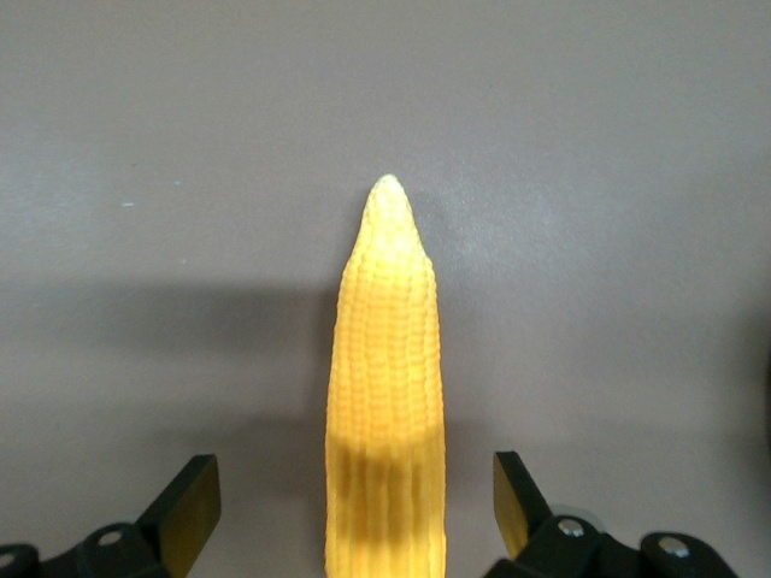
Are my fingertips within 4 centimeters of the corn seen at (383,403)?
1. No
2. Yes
2

